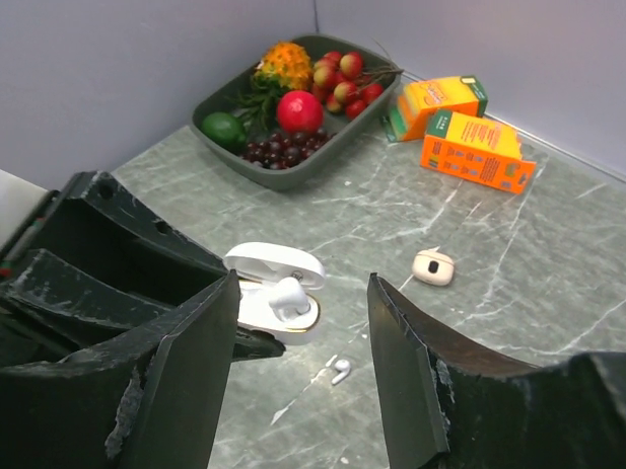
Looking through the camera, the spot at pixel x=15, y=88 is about 0.56 meters away.
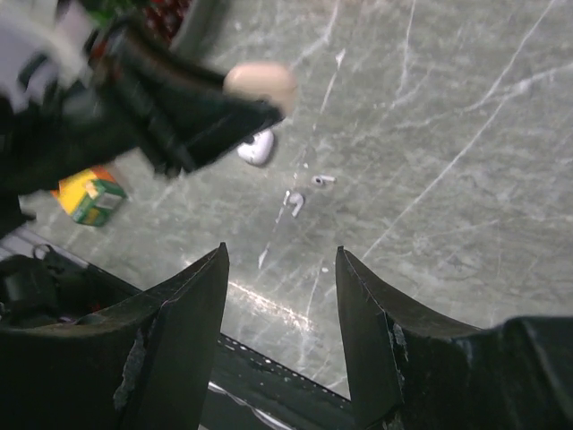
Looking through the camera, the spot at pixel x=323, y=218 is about 0.47 meters away.
